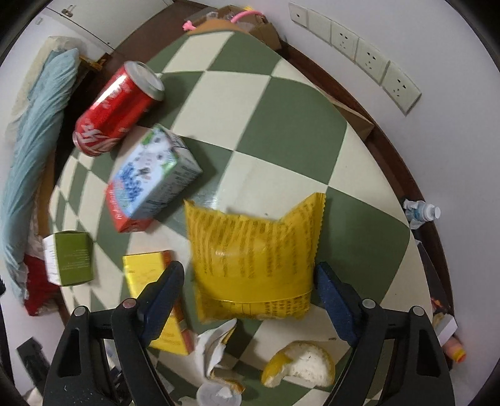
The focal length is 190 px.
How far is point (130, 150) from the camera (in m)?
0.18
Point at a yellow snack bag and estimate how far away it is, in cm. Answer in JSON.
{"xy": [253, 259], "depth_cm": 9.1}
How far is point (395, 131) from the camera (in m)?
0.35
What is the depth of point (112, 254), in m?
0.18
